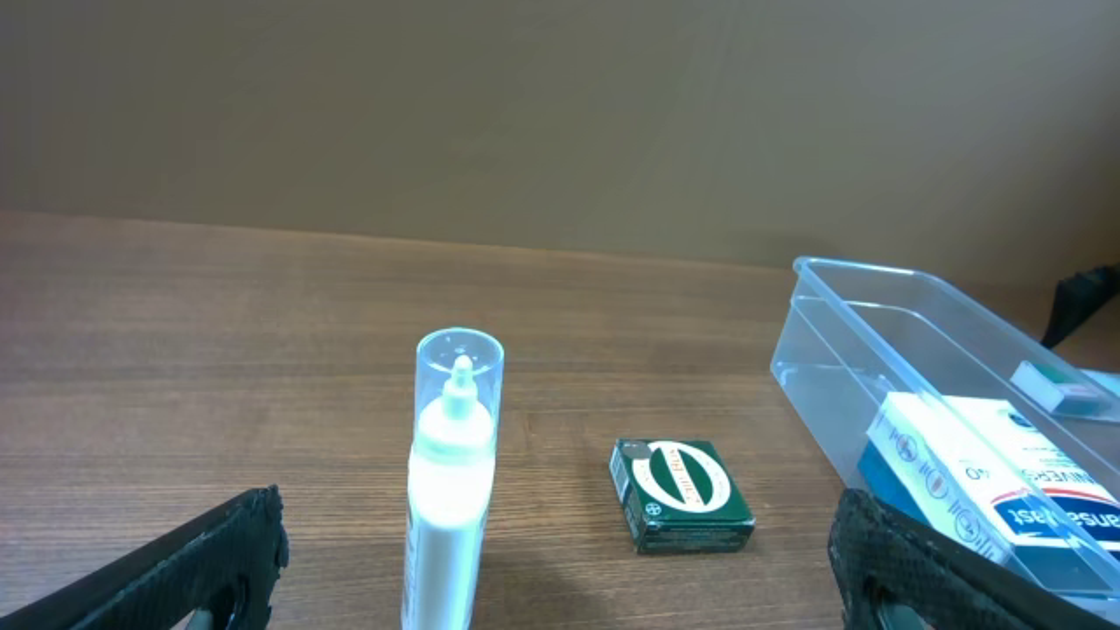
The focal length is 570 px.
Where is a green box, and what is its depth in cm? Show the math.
Location: (686, 510)
Opposite edges: (618, 496), (741, 496)
Apparent size = 741 − 618 = 123 px
True size ≈ 6.8 cm
Depth = focal length × true size ÷ apparent size = 570 × 6.8 ÷ 123 = 31.5 cm
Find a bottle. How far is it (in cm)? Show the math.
Location: (441, 487)
Opposite edges: (409, 477), (493, 483)
Apparent size = √((493 − 409)² + (483 − 477)²) = 84 px
True size ≈ 2.8 cm
Depth = focal length × true size ÷ apparent size = 570 × 2.8 ÷ 84 = 19.0 cm
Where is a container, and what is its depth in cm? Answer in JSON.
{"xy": [900, 307], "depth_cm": 47.6}
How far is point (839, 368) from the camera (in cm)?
39.0
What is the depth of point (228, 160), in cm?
53.5
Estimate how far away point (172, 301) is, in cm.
43.4
